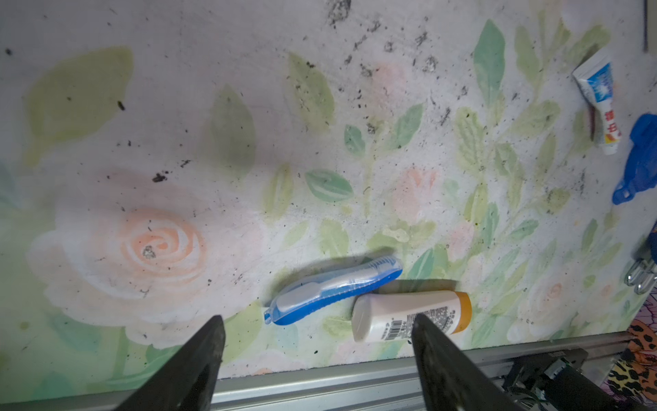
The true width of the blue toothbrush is 22 millimetres.
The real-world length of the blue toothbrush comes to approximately 105 millimetres.
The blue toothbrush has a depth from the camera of 163 millimetres.
